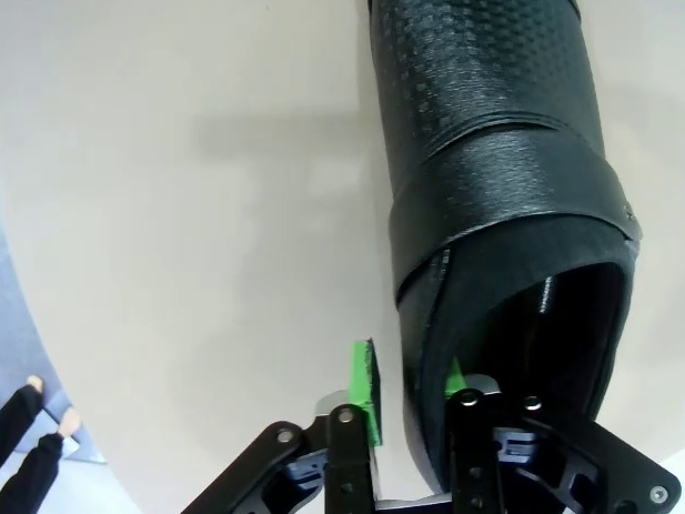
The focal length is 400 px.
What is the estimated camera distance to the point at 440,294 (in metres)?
0.095

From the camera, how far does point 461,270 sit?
9.1 cm

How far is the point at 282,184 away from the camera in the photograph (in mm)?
167

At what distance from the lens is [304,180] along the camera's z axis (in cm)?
16.7

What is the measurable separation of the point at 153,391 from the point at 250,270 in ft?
0.317

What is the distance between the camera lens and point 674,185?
0.567 feet

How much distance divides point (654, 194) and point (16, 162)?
13.52 inches

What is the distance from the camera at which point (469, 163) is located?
0.094 metres

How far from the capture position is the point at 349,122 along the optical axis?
0.525 feet

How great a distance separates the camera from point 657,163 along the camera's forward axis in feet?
0.553

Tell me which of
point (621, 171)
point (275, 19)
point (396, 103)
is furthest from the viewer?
point (621, 171)

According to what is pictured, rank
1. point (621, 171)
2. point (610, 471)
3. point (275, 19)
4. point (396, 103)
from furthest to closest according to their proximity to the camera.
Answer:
point (621, 171) → point (275, 19) → point (396, 103) → point (610, 471)

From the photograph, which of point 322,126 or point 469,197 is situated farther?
point 322,126

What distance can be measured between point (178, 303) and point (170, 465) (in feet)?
0.402

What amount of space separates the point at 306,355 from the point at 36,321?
0.534 feet

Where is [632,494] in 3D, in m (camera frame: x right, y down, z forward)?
(0.062, 0.051, 0.059)

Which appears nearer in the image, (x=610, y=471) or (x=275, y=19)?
(x=610, y=471)

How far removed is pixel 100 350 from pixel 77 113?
12.6cm

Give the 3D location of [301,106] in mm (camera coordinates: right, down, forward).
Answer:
(-17, -62, 157)

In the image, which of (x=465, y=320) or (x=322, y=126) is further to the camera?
(x=322, y=126)

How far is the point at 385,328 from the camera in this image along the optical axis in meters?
0.191

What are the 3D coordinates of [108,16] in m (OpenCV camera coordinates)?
(-0.107, -0.110, 0.138)

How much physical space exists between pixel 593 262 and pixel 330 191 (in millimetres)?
113
